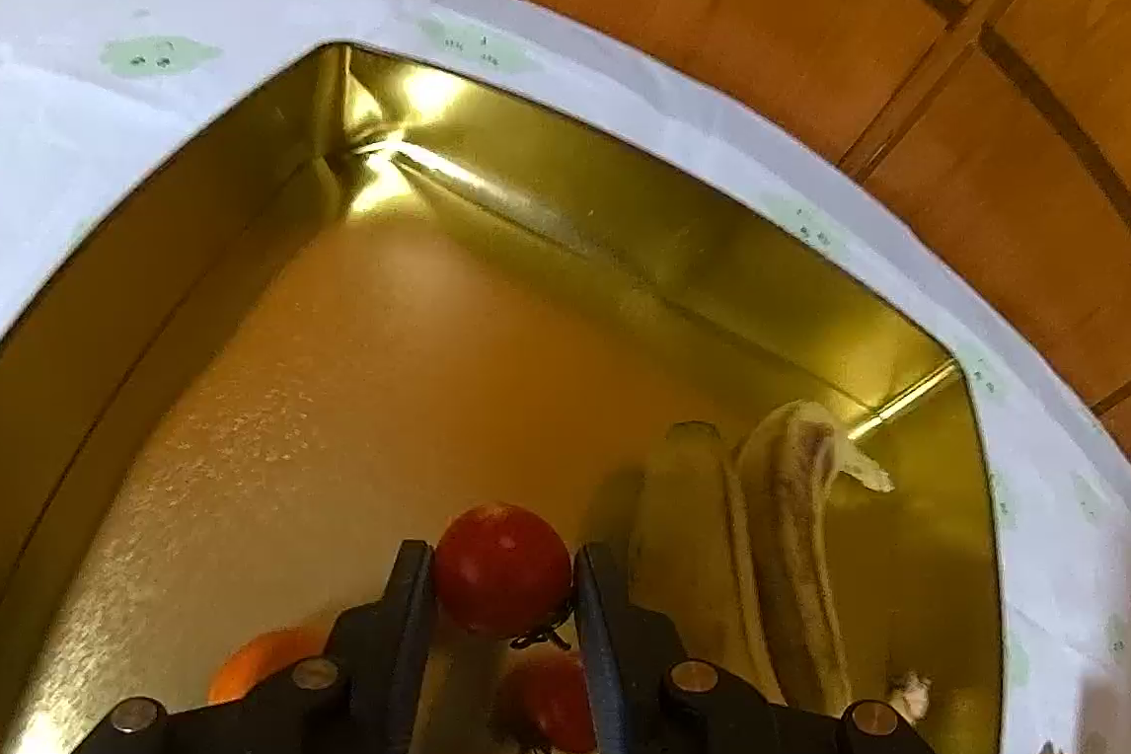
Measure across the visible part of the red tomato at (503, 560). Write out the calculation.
Physical size ≈ 2.6 cm
Endpoints: (503, 504), (503, 638)
Size in the image = 638 - 504 = 134 px
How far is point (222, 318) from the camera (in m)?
0.170
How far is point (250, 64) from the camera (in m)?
0.235
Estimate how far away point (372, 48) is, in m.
0.177
